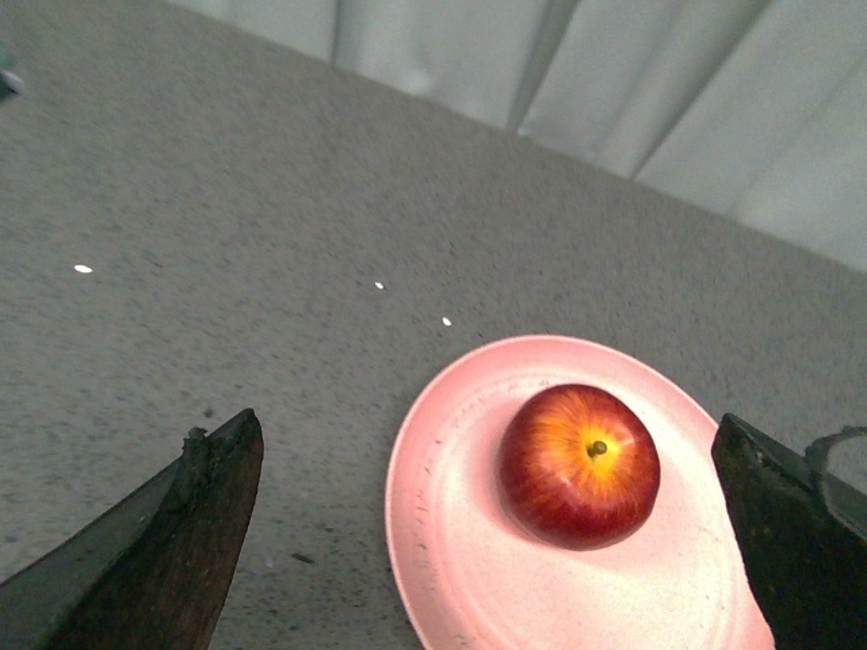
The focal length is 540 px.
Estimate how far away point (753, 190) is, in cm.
51.3
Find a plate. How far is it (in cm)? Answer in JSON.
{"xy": [449, 557], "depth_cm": 27.2}
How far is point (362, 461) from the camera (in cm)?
29.9
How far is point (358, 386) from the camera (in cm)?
32.7
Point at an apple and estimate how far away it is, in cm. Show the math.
Pixel: (579, 462)
Edges: (552, 387), (604, 543)
Apparent size = √((604 − 552)² + (543 − 387)²) = 164 px
Actual size ≈ 7.5 cm
Depth = focal length × actual size / apparent size = 540 × 7.5 / 164 = 24.7 cm
